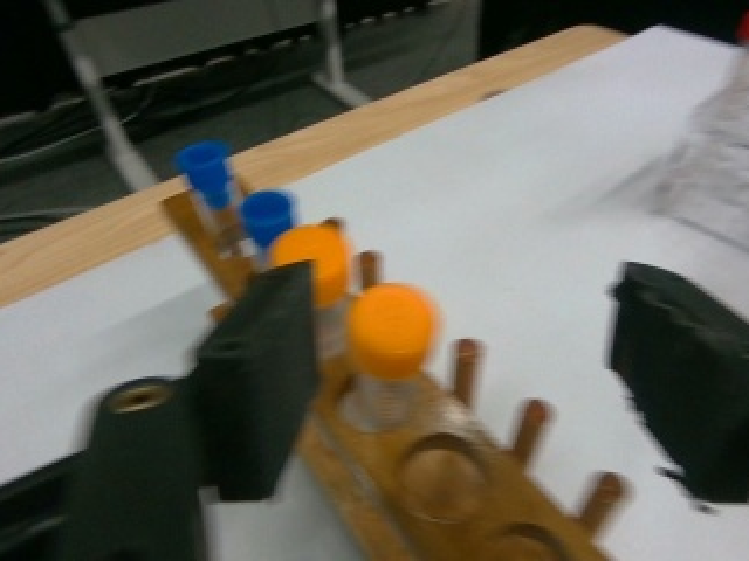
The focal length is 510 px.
1. If the robot picked up the blue cap at [268, 204], which horizontal direction would it need to carry it to reach the orange cap at [392, 312]? Format: JSON
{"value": "right"}
2. which way does the blue cap at [268, 204] move in the image to get to the orange cap at [392, 312], up or down? Format: JSON
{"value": "down"}
3. With fingers that open to 30 mm, is the orange cap at [392, 312] narrow enough for the gripper to close around it? Format: JSON
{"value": true}
